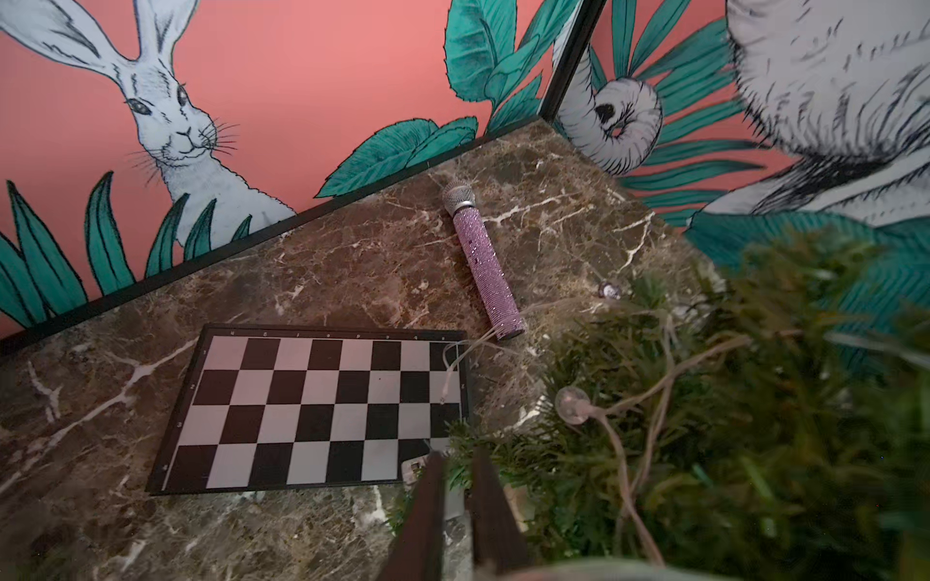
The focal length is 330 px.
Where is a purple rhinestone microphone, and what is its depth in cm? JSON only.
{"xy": [508, 323], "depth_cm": 40.3}
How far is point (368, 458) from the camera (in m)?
0.31
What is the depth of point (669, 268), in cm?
54.6
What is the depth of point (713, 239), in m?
0.62
